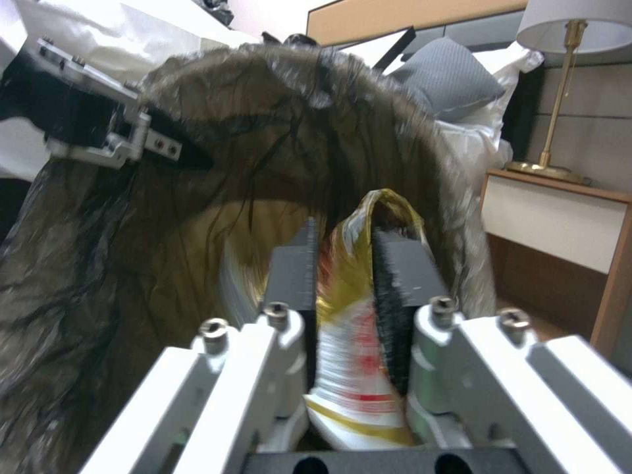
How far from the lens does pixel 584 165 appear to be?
1053 mm

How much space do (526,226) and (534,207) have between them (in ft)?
0.155

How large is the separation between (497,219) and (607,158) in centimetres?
38.2

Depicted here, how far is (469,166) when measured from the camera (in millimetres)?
1023

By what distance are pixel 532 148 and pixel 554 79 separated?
187 mm

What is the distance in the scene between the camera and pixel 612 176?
0.992m

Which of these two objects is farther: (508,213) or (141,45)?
(508,213)

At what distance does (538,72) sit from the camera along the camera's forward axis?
1.168 m

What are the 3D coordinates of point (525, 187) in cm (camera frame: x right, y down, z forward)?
(60.5, -10.9, 92.4)

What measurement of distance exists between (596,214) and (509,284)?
0.492 metres

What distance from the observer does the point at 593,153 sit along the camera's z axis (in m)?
1.033

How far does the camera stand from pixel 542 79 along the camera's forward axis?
1160mm

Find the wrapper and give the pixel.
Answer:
[349, 309]

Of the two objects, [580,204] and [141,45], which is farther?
[580,204]

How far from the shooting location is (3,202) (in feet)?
1.497

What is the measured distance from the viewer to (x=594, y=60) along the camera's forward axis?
1.034m

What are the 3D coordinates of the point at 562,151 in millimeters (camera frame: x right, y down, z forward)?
(853, -223, 1104)
